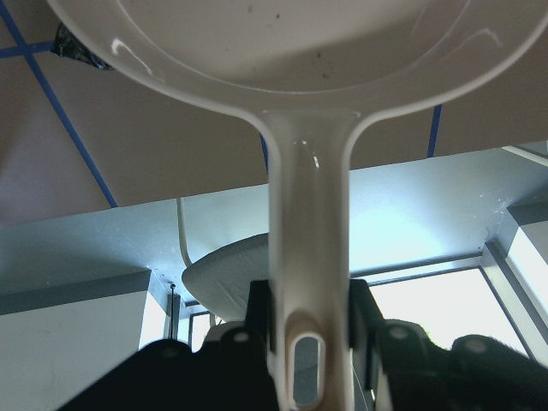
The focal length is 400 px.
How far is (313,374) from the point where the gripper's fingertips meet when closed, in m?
0.035

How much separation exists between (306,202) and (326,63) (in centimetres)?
8.9

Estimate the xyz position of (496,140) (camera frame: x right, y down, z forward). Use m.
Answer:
(0.316, -0.094, 0.588)

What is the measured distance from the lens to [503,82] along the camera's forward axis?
0.523 meters

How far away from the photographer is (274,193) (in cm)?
15.2

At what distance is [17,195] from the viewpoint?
56.5 centimetres

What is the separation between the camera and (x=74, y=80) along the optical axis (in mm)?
461

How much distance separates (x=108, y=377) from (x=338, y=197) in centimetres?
9.3

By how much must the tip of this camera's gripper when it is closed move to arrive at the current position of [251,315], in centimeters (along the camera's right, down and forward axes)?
(-2.1, -0.4, -3.3)

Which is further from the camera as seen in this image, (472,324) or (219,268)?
(472,324)

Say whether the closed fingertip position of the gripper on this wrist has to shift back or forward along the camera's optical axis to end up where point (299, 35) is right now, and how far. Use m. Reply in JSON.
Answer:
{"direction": "forward", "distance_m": 0.038}

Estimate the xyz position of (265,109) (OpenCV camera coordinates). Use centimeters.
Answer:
(-0.6, -3.7, 15.7)

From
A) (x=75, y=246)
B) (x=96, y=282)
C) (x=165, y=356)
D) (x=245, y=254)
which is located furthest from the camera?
(x=96, y=282)

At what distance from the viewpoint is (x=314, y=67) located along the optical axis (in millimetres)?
201

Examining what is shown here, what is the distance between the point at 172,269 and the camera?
83.15 inches

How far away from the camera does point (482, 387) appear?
0.097m

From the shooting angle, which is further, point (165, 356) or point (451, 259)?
point (451, 259)

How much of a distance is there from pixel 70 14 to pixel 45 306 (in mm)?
2237

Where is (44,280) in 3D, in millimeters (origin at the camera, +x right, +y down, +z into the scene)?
(-1217, 390, 2050)

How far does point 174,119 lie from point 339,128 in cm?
39.9

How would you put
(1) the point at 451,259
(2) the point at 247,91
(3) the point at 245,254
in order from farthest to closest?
(1) the point at 451,259 > (3) the point at 245,254 > (2) the point at 247,91

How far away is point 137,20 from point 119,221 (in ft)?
5.809

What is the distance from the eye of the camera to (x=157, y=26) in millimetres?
189

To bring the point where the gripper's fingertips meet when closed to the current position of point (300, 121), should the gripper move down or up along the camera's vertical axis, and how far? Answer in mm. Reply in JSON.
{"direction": "up", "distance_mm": 70}

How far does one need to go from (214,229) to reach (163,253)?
0.324 m

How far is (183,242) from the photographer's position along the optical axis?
1.489 metres

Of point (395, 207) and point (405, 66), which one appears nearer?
point (405, 66)
